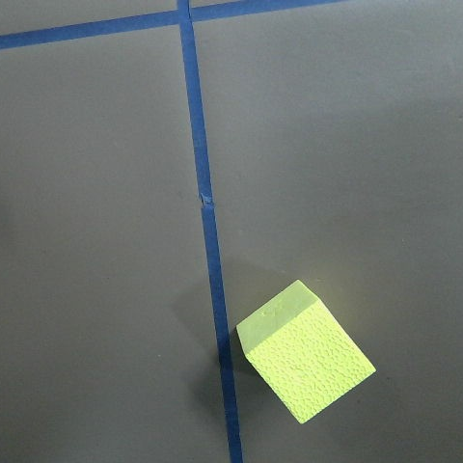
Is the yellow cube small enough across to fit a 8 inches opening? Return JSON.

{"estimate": true}

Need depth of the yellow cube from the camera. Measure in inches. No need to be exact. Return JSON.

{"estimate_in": 11}

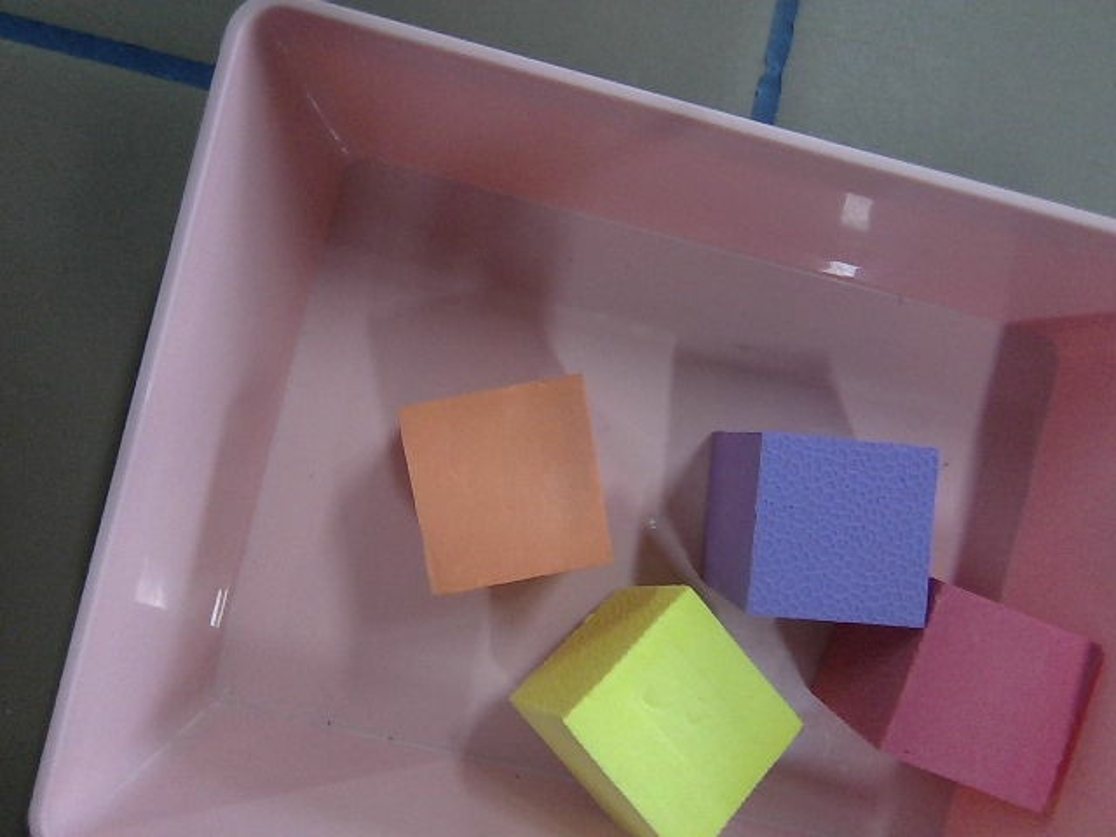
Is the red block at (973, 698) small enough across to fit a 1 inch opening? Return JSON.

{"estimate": false}

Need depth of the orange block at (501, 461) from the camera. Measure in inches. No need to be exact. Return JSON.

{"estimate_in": 10}

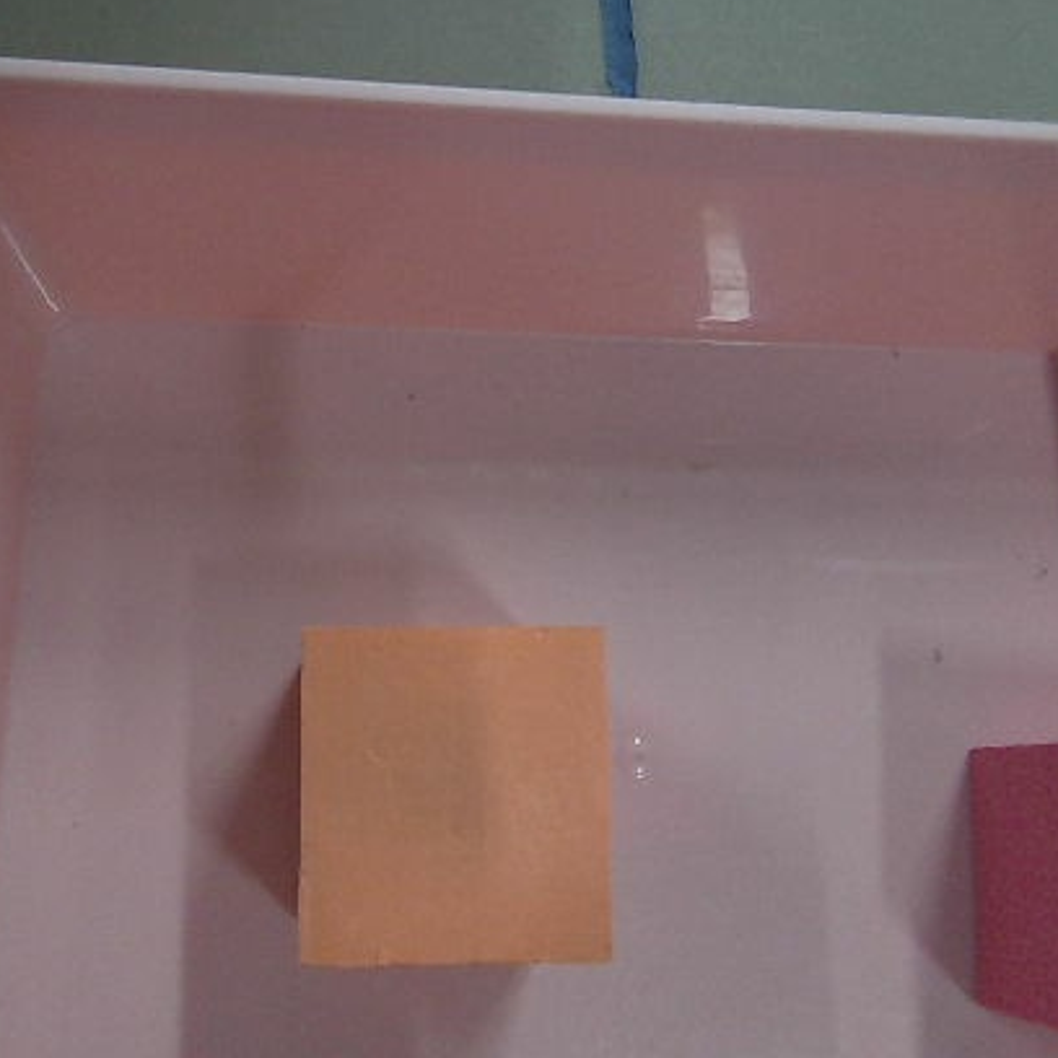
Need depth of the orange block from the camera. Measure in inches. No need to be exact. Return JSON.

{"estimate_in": 9}

